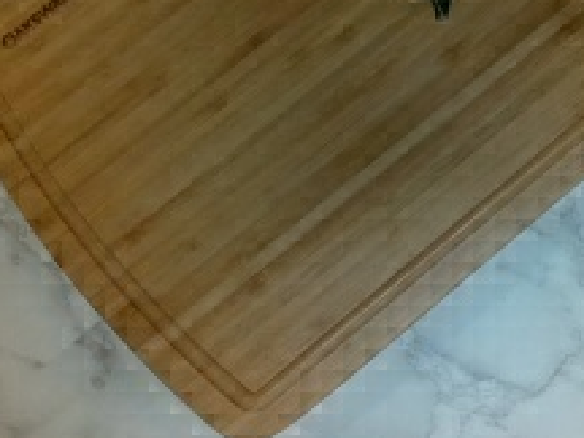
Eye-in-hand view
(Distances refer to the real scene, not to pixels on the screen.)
- range the spot at pixel column 198, row 363 to the spot at pixel column 128, row 423: 5.3 centimeters.
- estimated depth of the cutting board @ column 271, row 147: 44.6 centimeters.
- depth at the spot at pixel column 128, row 423: 45.4 centimeters.
